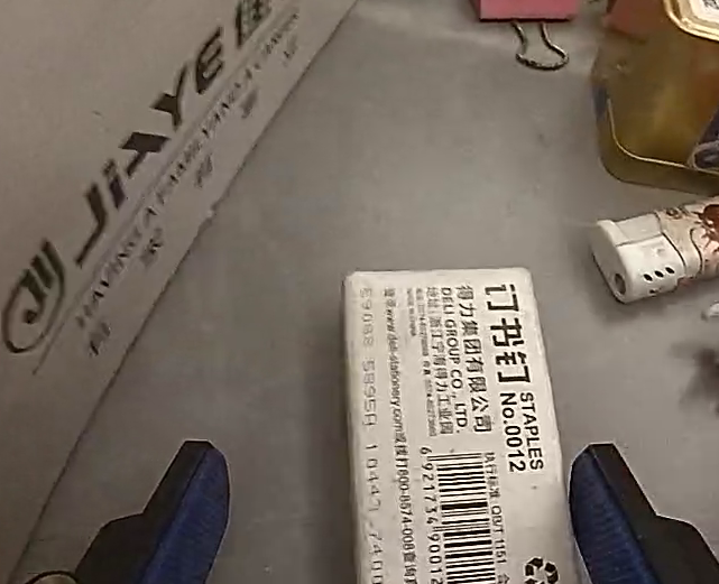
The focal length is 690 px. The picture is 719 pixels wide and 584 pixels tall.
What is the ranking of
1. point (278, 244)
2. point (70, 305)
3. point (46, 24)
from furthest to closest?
1. point (278, 244)
2. point (70, 305)
3. point (46, 24)

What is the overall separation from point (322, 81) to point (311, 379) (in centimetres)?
8.6

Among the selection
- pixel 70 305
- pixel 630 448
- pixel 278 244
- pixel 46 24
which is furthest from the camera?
pixel 278 244

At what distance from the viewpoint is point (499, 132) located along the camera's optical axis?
17.4cm

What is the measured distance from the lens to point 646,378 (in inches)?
5.55

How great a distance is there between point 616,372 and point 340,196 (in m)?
0.07

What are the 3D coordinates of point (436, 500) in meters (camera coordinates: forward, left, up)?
(0.112, -0.013, -0.035)

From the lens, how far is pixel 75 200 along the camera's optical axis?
0.318 ft

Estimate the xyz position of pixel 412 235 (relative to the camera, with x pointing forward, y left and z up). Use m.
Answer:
(0.157, -0.012, 0.013)

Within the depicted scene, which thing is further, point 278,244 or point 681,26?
point 278,244

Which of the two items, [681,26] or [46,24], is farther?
[681,26]

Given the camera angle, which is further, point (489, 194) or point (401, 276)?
point (489, 194)

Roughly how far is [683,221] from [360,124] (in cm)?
8.4

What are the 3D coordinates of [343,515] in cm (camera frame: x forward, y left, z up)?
(12.7, 0.3, -4.2)

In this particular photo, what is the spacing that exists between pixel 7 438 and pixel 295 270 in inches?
2.90

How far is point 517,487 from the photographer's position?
0.11m

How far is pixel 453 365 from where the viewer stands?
12.3 centimetres

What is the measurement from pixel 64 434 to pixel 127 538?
42mm

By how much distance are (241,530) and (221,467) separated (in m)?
0.02

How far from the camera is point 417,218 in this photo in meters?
0.16

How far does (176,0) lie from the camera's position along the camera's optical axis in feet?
0.33

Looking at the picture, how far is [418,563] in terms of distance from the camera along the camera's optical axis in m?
0.11

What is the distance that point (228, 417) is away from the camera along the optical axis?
0.445 feet
